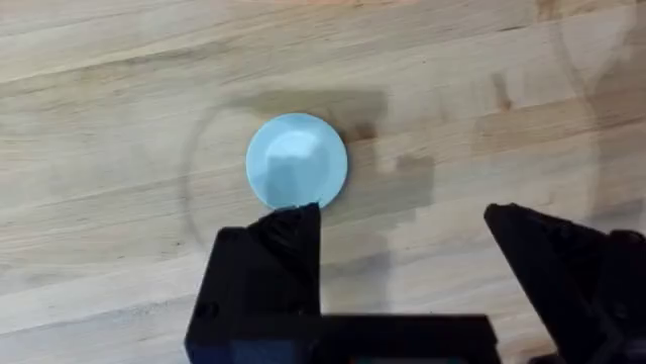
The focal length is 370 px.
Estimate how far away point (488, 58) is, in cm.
42.2
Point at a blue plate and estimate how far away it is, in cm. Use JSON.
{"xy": [297, 156], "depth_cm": 42.1}
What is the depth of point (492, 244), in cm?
45.0
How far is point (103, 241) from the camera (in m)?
0.42
